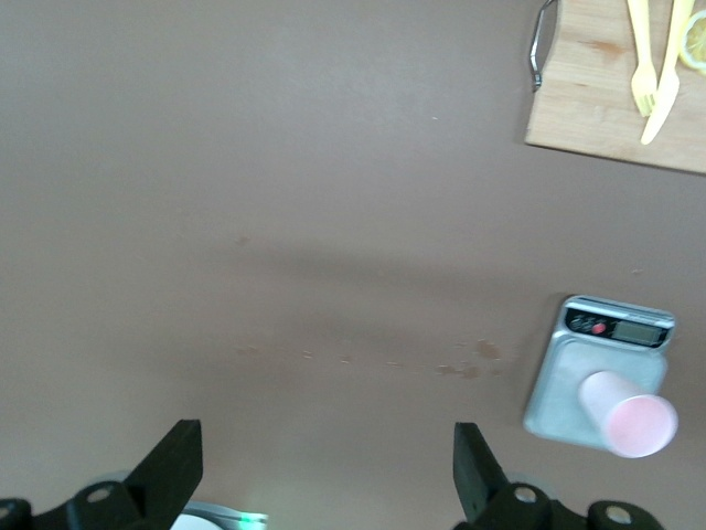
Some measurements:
Question: Find: distance between gripper tips and the cup near column 635, row 422. Give it in centimeters.
Answer: 43.9 cm

